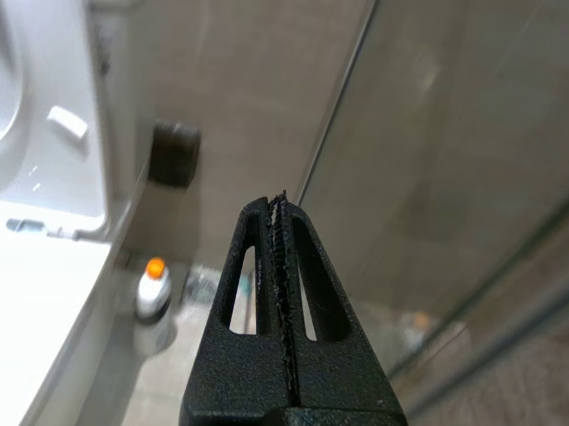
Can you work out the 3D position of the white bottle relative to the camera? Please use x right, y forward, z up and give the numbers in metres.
-0.145, 0.773, -0.118

